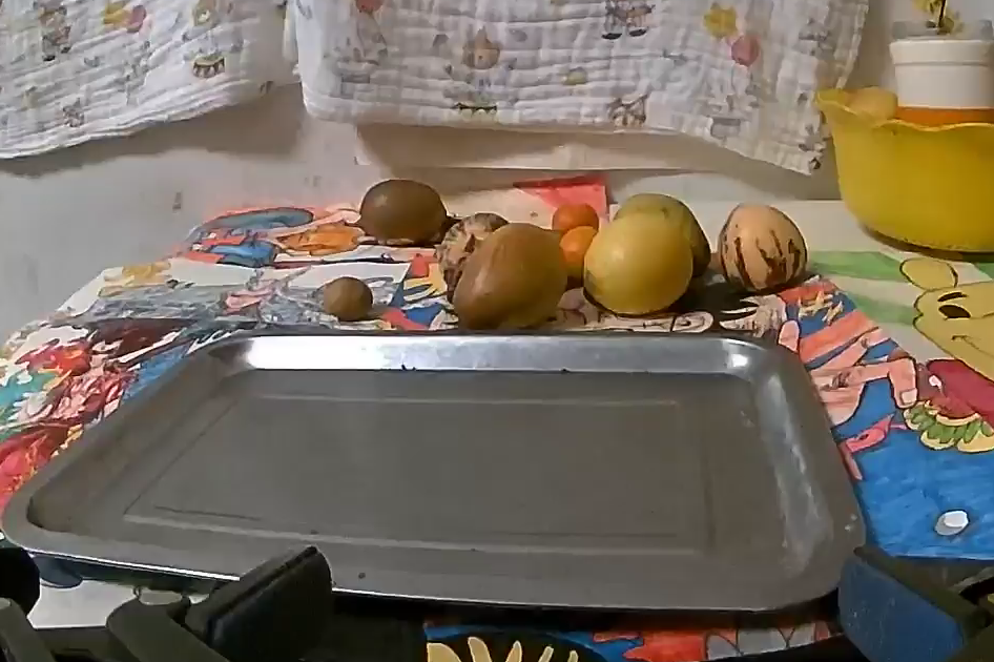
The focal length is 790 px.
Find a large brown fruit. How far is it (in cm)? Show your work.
Position in the image: (514, 277)
Opposite edges: (460, 276), (565, 276)
Size in pixels = 565 − 460 = 105 px
True size ≈ 5.6 cm
Depth = focal length × true size ÷ size in pixels = 790 × 5.6 ÷ 105 = 42.1 cm
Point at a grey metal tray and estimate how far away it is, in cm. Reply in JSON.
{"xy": [450, 467], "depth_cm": 30.3}
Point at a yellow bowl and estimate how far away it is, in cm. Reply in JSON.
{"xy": [957, 187], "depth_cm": 47.2}
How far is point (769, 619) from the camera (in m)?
0.203
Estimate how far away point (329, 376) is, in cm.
37.9
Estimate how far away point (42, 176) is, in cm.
66.4
